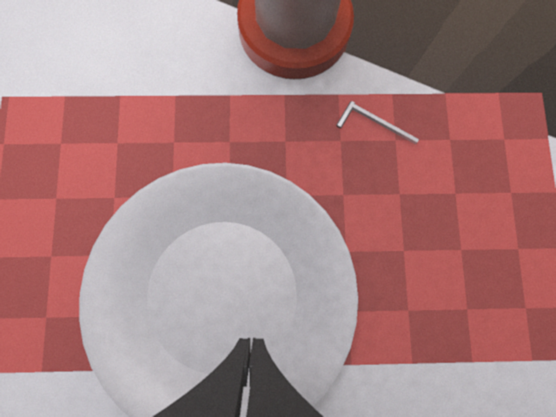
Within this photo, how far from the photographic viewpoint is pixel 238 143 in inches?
12.24

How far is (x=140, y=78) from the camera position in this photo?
0.319 metres

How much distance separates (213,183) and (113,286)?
97mm

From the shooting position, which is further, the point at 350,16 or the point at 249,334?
the point at 350,16

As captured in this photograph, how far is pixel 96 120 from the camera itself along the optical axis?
0.312m

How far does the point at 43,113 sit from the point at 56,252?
0.108 meters

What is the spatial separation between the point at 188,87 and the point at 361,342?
231mm

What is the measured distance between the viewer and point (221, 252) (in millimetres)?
291

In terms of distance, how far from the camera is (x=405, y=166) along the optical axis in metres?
0.310

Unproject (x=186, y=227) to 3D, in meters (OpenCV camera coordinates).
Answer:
(-0.066, 0.013, 0.293)

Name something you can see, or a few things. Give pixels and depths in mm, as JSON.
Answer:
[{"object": "hex key", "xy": [375, 119], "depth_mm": 312}, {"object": "plate", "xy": [215, 286], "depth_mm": 287}]

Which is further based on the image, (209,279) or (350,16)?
(350,16)

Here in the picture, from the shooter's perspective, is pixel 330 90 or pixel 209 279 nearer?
pixel 209 279

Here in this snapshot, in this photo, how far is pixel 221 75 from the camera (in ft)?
1.055

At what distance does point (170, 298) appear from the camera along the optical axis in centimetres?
28.5

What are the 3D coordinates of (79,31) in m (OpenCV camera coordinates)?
(-0.159, -0.141, 0.326)

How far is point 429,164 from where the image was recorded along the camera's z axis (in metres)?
0.311

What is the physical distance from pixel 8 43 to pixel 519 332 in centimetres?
44.4
